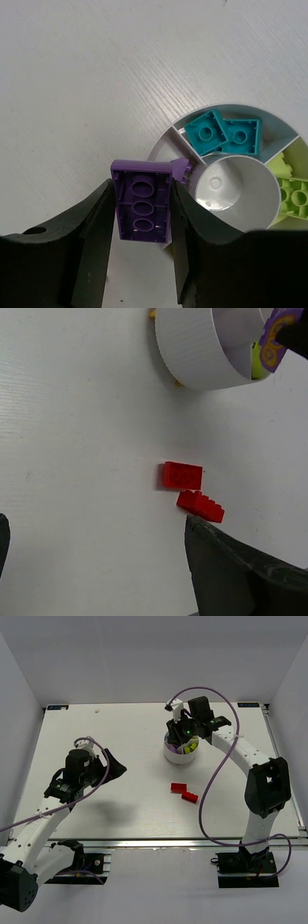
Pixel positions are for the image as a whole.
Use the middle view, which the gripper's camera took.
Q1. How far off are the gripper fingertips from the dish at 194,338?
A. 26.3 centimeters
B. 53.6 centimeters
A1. A

